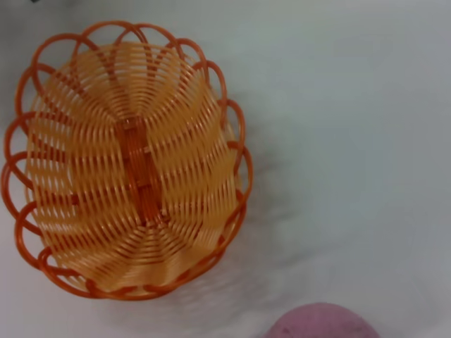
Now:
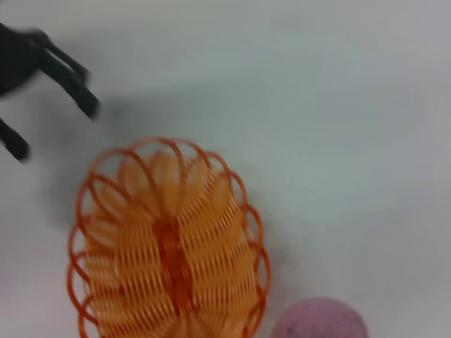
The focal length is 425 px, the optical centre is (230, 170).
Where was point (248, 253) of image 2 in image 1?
[227, 155]
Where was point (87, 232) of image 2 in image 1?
[29, 130]
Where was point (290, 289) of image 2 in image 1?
[277, 198]
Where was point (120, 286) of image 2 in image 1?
[74, 194]
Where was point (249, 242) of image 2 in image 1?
[229, 142]
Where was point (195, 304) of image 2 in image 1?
[165, 214]
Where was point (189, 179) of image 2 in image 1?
[158, 74]
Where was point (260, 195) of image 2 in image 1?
[243, 95]
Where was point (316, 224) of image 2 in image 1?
[308, 128]
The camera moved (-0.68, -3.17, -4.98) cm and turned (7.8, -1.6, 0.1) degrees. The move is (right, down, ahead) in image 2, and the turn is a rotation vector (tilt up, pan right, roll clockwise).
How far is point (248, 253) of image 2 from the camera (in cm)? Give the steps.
In image 1: (227, 155)
Lens distortion: small
Corrected for the turn = (227, 155) rotated by (-7.8, 1.6, -0.1) degrees = (239, 213)
Shift in y = 213 - 253 = -40 px
Pixels from centre = 213 - 170 = 43 px
Depth = (focal length · move down - pixels from centre · move ahead) / shift = (425 · (-3.17) - 43 · (-4.98)) / (-40) = (-1347.25 - (-214.14)) / (-40) = -1133.11 / (-40) = 28.3 cm
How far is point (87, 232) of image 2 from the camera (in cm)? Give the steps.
In image 1: (29, 130)
Lens distortion: small
Corrected for the turn = (29, 130) rotated by (-7.8, 1.6, -0.1) degrees = (44, 188)
Shift in y = 188 - 232 = -44 px
Pixels from centre = 188 - 170 = 18 px
Depth = (focal length · move down - pixels from centre · move ahead) / shift = (425 · (-3.17) - 18 · (-4.98)) / (-44) = (-1347.25 - (-89.64)) / (-44) = -1257.61 / (-44) = 28.6 cm
